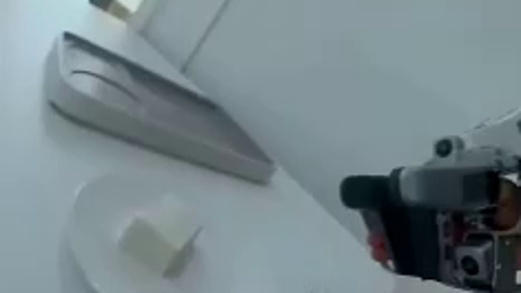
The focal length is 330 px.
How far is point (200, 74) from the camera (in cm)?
101.7
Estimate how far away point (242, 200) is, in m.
0.405
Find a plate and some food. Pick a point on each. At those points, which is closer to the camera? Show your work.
Plate: pixel (225, 278), depth ≈ 24.7 cm
Food: pixel (160, 231), depth ≈ 21.6 cm
Depths: 21.6 < 24.7
Closer to the camera: food
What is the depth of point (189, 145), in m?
0.383
